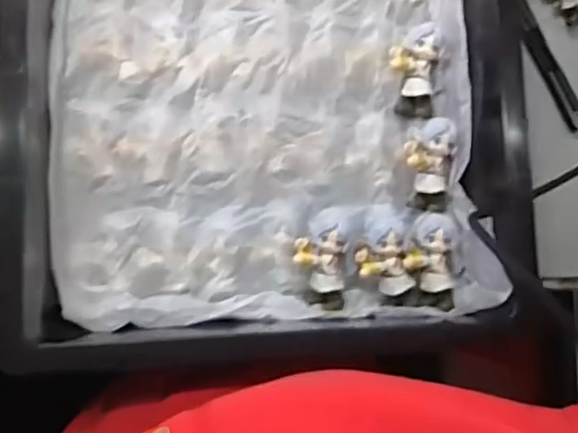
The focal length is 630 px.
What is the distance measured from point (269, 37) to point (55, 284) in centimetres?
20.5

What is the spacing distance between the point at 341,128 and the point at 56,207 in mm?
187

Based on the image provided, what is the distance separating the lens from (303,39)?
42.0cm

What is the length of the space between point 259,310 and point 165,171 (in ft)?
0.349

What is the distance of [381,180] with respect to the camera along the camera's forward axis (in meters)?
0.422

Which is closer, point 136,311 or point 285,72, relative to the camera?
point 136,311

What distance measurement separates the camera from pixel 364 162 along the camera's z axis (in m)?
0.421

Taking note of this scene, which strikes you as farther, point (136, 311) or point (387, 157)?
point (387, 157)

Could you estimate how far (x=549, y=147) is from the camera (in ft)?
1.574

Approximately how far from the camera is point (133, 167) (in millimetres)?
402

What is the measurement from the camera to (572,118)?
46.4 cm

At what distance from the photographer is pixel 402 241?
1.293ft

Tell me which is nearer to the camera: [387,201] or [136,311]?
[136,311]

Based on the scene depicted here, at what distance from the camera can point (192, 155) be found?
403 millimetres

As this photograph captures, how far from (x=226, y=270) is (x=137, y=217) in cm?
6.4

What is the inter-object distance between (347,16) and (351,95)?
0.175 ft

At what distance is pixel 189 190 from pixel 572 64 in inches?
11.77

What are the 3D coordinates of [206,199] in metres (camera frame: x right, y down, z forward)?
(-0.054, -0.011, 0.413)

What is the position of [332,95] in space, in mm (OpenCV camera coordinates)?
(29, -81, 421)

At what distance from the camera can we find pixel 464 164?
1.362ft

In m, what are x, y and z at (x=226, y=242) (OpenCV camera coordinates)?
(-0.040, 0.017, 0.403)
